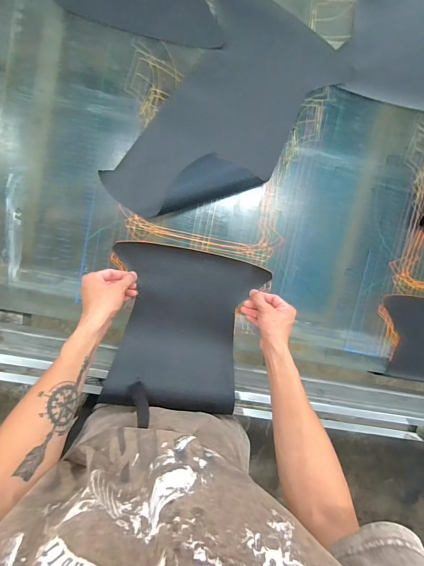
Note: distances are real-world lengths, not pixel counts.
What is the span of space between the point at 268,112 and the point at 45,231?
0.486m

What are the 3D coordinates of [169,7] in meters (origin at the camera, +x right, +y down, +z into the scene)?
(-0.077, -0.504, 0.540)

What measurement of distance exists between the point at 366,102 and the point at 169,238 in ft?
1.599

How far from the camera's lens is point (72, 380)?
1.413 ft

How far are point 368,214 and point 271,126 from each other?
0.887ft

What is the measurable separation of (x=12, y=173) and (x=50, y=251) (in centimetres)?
15.4

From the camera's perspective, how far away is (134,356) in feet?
1.931

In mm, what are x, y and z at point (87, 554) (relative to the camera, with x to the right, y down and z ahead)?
(-92, 201, 224)

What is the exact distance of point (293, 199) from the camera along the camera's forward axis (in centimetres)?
61.0

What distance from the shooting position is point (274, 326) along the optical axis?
54.4 cm

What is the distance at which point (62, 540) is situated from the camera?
9.35 inches

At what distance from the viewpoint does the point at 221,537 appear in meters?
0.248

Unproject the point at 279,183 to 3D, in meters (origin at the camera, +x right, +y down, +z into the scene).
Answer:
(0.136, -0.200, 0.599)

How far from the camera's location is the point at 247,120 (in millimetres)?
577

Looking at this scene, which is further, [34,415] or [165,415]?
[165,415]

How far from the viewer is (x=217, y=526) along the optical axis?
0.258 meters

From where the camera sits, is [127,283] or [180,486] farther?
[127,283]

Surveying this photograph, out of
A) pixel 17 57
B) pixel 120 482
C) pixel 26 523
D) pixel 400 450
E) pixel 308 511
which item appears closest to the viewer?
pixel 26 523

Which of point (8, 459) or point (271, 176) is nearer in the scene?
point (8, 459)

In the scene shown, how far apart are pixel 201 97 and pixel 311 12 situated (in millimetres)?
263

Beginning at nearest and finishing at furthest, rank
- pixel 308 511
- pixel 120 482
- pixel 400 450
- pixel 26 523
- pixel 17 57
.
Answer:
pixel 26 523, pixel 120 482, pixel 308 511, pixel 17 57, pixel 400 450

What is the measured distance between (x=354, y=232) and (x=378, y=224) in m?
0.053

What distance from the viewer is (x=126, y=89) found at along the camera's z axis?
0.544m
